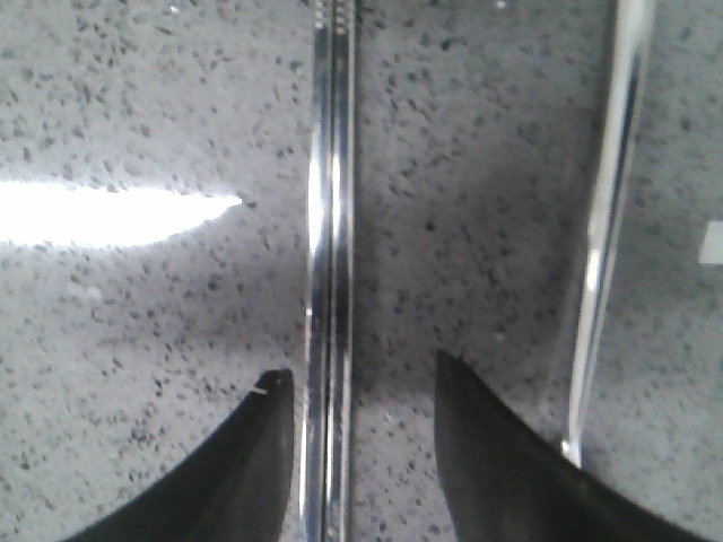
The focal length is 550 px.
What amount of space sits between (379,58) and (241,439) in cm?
8.7

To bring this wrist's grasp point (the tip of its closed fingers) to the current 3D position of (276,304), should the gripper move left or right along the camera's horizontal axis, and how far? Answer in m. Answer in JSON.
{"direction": "left", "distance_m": 0.024}

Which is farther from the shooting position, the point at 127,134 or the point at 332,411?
the point at 332,411

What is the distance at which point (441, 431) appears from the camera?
0.374 ft

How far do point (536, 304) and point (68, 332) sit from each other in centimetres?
11.8

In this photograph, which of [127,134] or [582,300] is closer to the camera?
[127,134]

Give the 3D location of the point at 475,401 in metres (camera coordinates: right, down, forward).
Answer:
(0.020, 0.025, 0.095)

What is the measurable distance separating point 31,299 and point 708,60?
0.17m

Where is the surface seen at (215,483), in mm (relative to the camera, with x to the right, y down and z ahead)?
(-19, 30, 74)

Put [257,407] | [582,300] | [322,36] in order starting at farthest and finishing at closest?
[582,300]
[322,36]
[257,407]

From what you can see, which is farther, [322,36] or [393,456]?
[393,456]

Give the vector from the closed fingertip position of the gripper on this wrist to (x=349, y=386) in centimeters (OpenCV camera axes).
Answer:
(-0.5, 0.2, 3.1)

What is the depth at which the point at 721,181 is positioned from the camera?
0.14 m

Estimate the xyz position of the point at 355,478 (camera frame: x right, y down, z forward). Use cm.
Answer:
(-0.1, 6.2, 15.6)

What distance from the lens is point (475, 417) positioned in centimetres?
9.0

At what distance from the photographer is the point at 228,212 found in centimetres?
13.2

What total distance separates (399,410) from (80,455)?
8.4 centimetres

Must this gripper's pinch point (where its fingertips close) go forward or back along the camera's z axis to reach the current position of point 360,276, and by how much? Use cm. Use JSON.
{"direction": "forward", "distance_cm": 2.4}

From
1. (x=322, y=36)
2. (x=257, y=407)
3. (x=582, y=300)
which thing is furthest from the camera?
(x=582, y=300)

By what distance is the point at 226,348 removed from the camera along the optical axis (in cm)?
14.1

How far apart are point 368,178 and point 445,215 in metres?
0.02

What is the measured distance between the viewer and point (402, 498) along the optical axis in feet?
0.52

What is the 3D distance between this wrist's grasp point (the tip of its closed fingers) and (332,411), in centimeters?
3.5

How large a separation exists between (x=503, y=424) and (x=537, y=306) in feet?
0.22

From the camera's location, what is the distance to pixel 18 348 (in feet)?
0.45

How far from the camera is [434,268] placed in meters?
0.14

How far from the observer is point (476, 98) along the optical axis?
0.429 ft
